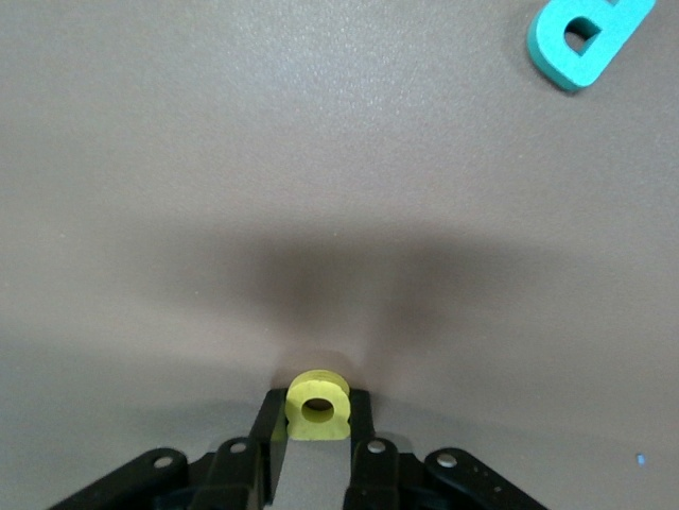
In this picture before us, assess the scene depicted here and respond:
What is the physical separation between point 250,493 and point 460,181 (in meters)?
0.11

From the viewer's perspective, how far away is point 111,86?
131 millimetres

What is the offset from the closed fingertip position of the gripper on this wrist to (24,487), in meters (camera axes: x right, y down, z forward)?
(-0.119, 0.030, 0.003)

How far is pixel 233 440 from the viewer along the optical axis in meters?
0.12

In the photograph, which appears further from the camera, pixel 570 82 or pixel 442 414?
pixel 442 414

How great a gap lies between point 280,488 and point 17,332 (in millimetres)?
116

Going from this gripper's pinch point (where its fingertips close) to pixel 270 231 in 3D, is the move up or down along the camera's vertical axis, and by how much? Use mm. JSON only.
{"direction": "up", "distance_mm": 72}

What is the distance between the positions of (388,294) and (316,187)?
44 millimetres

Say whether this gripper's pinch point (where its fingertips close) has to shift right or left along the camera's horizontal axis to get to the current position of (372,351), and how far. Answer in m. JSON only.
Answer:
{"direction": "right", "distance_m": 0.021}

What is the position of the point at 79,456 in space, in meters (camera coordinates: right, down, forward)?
(-0.106, 0.079, 0.163)

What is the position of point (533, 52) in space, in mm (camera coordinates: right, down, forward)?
(57, -62, 122)

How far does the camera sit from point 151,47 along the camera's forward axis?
5.03 inches

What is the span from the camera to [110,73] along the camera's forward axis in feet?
0.43

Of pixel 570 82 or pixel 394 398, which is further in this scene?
pixel 394 398

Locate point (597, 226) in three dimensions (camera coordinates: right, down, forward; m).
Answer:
(0.085, -0.011, 0.137)

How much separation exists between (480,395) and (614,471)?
0.207ft

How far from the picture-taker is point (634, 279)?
140 millimetres

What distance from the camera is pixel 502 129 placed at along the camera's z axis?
0.13 meters

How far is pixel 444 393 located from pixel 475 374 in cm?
1.4

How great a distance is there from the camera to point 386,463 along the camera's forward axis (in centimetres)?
11.0

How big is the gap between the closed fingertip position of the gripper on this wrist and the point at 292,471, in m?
0.02

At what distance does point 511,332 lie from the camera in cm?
14.6

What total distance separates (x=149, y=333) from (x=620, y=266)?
168 mm

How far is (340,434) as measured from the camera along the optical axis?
14.9cm
